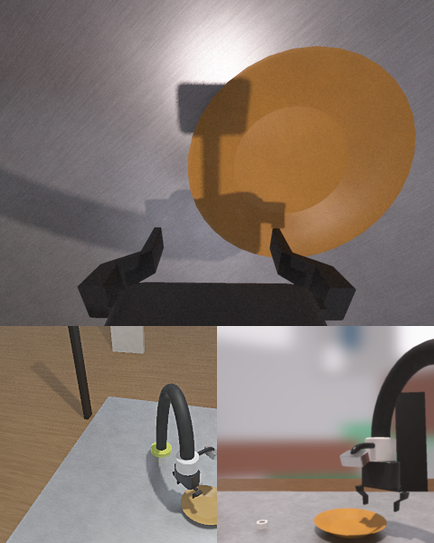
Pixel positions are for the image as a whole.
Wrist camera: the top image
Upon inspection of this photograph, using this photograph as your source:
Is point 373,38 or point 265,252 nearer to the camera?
point 373,38

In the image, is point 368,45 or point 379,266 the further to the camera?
point 379,266

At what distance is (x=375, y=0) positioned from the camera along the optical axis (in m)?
0.14

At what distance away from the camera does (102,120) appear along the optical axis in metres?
0.16

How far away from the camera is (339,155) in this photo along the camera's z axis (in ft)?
0.56

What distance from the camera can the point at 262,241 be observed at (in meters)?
0.19

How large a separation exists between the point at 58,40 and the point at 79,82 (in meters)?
0.03

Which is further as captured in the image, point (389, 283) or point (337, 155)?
point (389, 283)

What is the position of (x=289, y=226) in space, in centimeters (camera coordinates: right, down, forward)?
(7.1, 6.2, 18.9)

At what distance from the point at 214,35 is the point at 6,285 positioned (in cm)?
35.8

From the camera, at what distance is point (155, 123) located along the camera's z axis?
16.5cm

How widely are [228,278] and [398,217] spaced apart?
0.622 ft

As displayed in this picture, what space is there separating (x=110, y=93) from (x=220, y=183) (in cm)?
11.7

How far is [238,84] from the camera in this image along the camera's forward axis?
0.444ft

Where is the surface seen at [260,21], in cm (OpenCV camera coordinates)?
(3.2, -10.2, 14.0)

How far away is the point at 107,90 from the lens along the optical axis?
0.512 ft

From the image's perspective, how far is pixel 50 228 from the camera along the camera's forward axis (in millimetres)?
203

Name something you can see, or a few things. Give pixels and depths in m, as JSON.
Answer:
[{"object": "plate", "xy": [301, 151], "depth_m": 0.168}]
